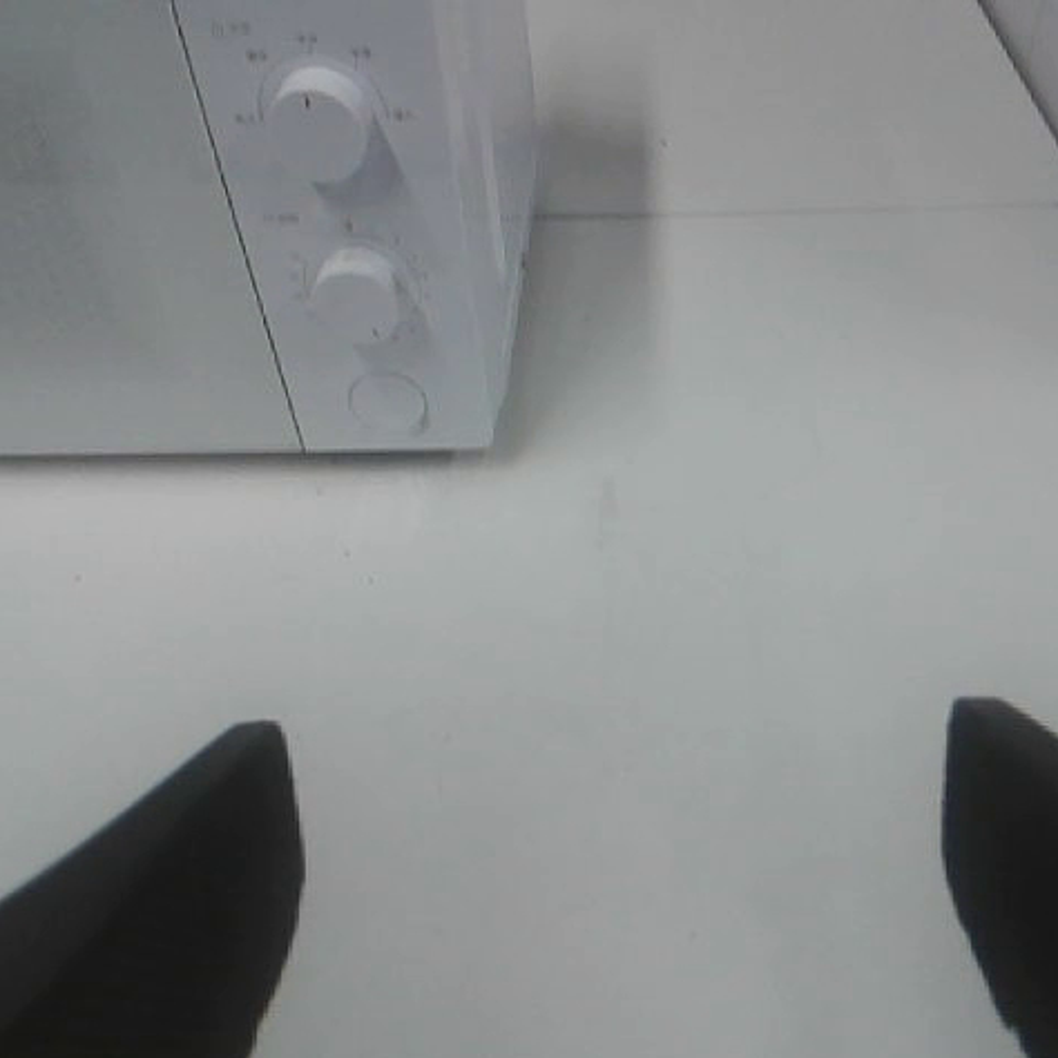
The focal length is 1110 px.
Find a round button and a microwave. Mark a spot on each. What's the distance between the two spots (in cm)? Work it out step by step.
Round button: pixel (318, 110), depth: about 40.2 cm
Microwave: pixel (193, 224), depth: about 45.0 cm
Offset across the image: about 6.9 cm
Depth offset = 45.0 - 40.2 = 4.8 cm
Total distance = sqrt(offset across the image^2 + depth offset^2) = sqrt(6.9^2 + 4.8^2) = 8.4 cm
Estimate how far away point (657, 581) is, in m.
0.484
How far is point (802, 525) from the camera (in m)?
0.510
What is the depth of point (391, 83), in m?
0.409
